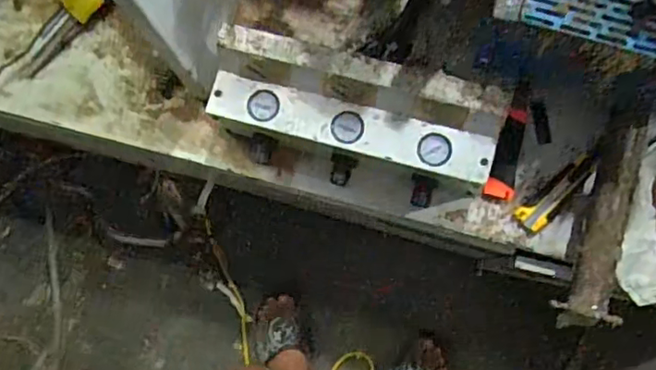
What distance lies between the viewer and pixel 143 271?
148.4cm

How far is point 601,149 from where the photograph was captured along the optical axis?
77.0 centimetres

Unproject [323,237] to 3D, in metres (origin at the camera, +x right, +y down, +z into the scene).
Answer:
(-0.010, 0.121, 1.426)

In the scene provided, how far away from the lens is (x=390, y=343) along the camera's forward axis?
1.381m

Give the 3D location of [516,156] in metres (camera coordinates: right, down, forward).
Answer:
(0.253, -0.038, 0.824)

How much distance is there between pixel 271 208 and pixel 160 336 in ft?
1.355

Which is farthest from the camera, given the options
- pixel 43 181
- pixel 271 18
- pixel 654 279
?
pixel 43 181

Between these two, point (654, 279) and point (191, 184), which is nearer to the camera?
point (654, 279)

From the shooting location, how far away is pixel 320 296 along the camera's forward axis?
142.2 cm

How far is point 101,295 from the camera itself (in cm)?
148.8

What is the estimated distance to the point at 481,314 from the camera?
1338mm

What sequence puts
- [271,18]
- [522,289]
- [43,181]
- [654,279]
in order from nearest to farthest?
[654,279], [271,18], [522,289], [43,181]

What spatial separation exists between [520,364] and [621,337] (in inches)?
8.78

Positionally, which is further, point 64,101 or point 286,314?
point 286,314

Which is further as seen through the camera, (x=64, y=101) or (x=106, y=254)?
(x=106, y=254)

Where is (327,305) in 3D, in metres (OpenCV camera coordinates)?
(-0.001, 0.278, 1.415)

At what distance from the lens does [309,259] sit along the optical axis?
143.0cm

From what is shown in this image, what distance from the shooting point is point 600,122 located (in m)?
0.769

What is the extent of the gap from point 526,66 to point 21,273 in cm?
128.0

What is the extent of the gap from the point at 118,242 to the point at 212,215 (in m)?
0.245

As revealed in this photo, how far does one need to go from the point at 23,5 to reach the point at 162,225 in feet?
2.172

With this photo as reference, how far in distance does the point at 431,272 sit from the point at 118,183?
764 millimetres

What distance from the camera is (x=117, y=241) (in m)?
1.485
